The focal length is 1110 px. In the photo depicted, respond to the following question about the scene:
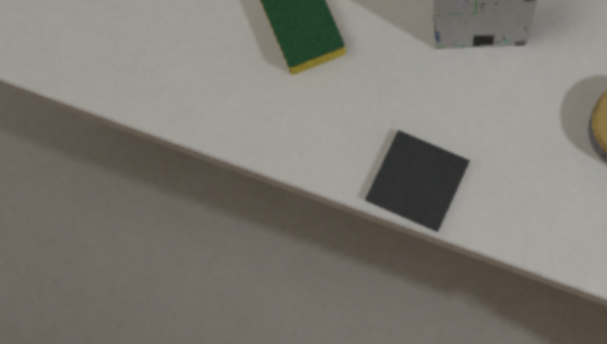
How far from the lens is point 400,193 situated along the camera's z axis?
1057 mm

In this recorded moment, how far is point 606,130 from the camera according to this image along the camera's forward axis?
102.5 centimetres

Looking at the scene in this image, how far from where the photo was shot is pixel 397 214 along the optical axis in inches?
41.73

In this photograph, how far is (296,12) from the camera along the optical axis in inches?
43.36

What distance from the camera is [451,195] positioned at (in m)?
1.05

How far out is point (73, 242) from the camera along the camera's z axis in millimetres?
1831

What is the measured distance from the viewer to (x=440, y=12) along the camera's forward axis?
40.05 inches
